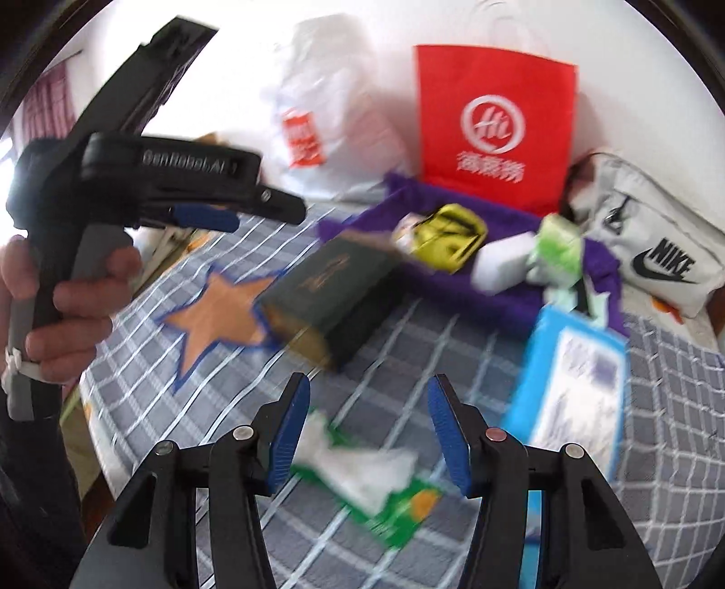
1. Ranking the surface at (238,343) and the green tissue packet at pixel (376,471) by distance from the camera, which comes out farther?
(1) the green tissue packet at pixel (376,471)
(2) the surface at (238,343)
(2)
